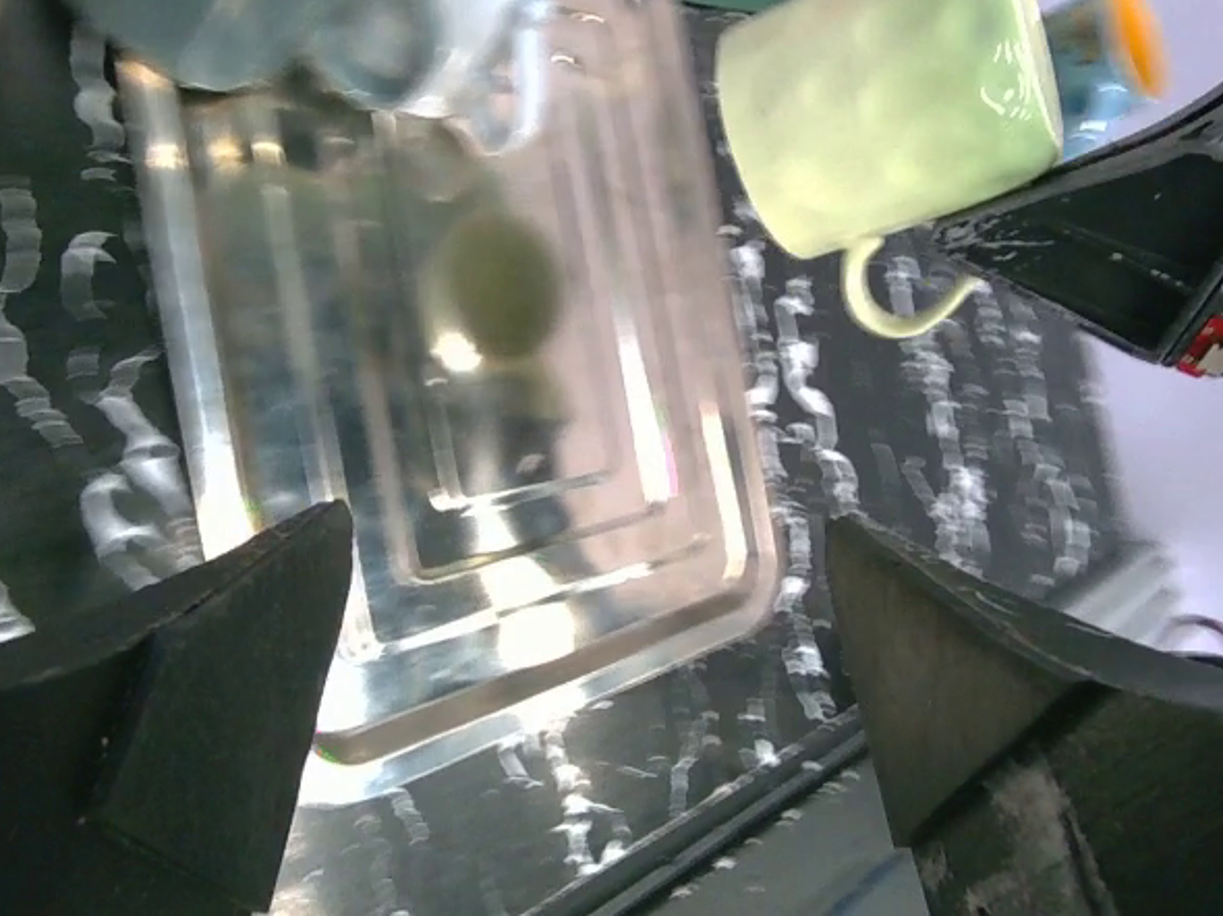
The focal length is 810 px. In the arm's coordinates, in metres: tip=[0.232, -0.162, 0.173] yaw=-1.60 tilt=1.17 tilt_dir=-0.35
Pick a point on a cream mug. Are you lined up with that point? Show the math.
Cream mug: pixel (892, 98)
Going straight down, the gripper lands at: (309, 554)
Offset right in the image ≈ 0.107 m
Offset up in the image ≈ 0.132 m
Image right, in the arm's axes = (cos(yaw), sin(yaw)) = (cos(-1.60), sin(-1.60)) = (-0.029, -1.000)
Image up, in the arm's axes = (-sin(yaw), cos(yaw)) = (1.000, -0.029)
Move = offset right × image right + offset up × image up = 0.107 × (-0.029, -1.000) + 0.132 × (1.000, -0.029) = (0.129, -0.111) m
Target = tip + move = (0.232, -0.162) + (0.129, -0.111) = (0.361, -0.273) m
Length of the move = √(0.129² + (-0.111)²) = 0.170 m
Lined up (within 0.02 m)? 0.170 ≥ 0.02, so no
